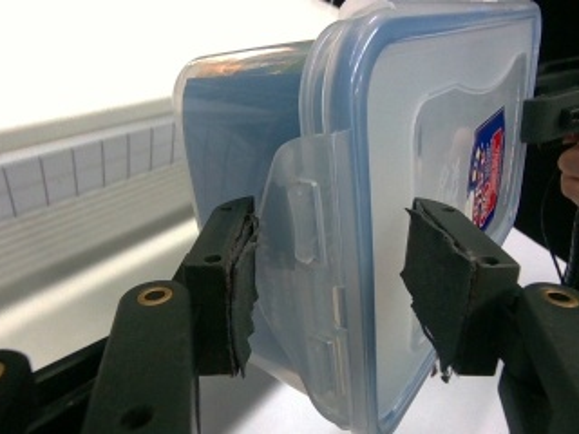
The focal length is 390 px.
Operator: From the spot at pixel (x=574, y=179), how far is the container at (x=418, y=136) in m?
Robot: 0.210
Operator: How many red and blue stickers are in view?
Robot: There is one red and blue sticker.
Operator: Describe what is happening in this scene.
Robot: A clear plastic box with a snap-on lid is tipped on its side between the black jaws of a gripper. Behind it are a bright white surface and a pale strip marked with a row of dark lines. Part of a person's hand shows at the right edge.
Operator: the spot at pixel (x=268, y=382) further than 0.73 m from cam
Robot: No.
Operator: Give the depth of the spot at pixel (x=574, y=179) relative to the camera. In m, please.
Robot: 0.273
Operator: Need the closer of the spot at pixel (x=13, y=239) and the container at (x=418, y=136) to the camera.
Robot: container at (x=418, y=136)
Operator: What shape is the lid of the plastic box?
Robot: Rectangular with rounded corners.
